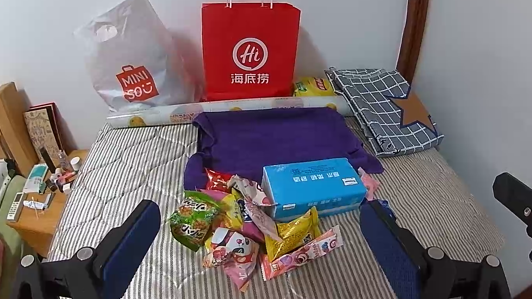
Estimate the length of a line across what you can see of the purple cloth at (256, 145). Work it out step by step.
Real span ~ 33.7 cm
Edges: (197, 151), (356, 136)
Span in the image = sqrt((356 - 197)**2 + (151 - 136)**2) = 160 px
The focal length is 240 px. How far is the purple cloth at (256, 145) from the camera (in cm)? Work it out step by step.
Depth = focal length * real span / span in the image = 240 * 33.7 / 160 = 50.6 cm
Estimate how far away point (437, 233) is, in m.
0.328
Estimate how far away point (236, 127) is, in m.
0.557
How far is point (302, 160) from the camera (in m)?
0.479
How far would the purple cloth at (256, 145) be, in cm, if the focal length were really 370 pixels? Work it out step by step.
Depth = focal length * real span / span in the image = 370 * 33.7 / 160 = 77.9 cm
